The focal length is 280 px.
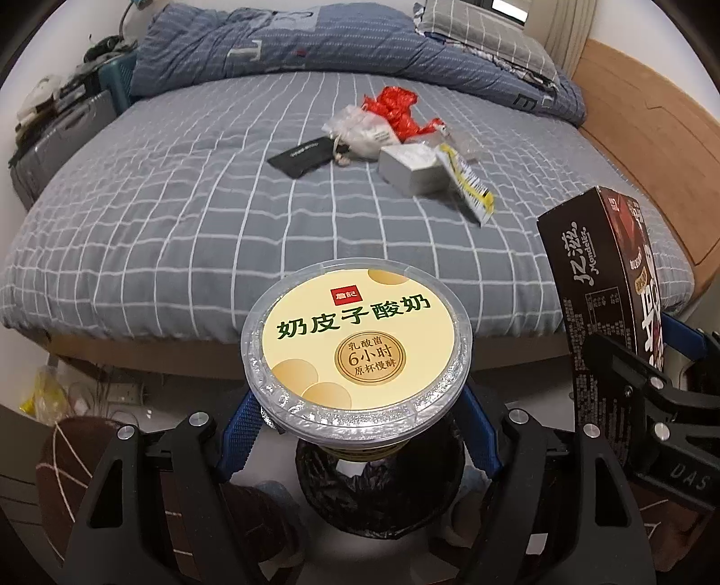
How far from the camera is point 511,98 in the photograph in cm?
77.5

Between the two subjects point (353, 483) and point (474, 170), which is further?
point (353, 483)

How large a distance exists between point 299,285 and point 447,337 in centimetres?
6.4

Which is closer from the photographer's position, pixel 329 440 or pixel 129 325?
pixel 329 440

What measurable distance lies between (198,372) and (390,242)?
388 millimetres

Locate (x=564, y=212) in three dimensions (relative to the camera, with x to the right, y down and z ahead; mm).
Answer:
(97, -39, 99)

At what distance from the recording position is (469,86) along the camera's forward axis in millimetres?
759

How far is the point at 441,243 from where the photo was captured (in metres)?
0.27

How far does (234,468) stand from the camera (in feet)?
0.21

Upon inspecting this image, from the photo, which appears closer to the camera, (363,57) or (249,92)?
(249,92)

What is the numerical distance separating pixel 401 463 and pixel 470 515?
21.5 cm

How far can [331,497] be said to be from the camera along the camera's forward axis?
39.7cm

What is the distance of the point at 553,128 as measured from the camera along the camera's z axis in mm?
780

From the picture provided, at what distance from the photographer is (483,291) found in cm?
26.6

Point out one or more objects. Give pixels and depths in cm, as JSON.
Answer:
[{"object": "red wrapper", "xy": [396, 108], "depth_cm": 38.1}, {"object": "black-lined trash bin", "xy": [383, 491], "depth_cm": 51.7}, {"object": "yellow-white packet", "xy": [468, 185], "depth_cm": 30.7}, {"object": "bed", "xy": [180, 203], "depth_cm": 28.2}, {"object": "black tag", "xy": [302, 158], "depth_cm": 34.8}, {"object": "white box", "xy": [414, 169], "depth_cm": 28.9}]

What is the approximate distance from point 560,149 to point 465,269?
771 millimetres

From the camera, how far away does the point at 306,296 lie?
0.11m

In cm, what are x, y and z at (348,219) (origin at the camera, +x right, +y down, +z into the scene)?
(-1.0, -7.9, 28.0)
